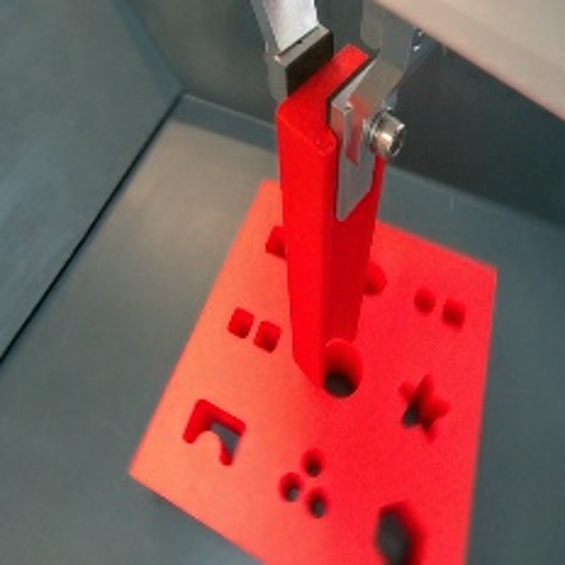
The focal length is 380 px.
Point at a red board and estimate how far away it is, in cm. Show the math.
Pixel: (310, 476)
Edges: (190, 339), (475, 453)
Apparent span = √((475 − 190)² + (453 − 339)²) = 307 px
Actual span ≈ 22.8 cm
Distance = focal length × actual span / apparent span = 380 × 22.8 / 307 = 28.2 cm
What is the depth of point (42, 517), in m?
0.303
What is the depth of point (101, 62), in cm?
44.8
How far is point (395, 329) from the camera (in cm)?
31.4
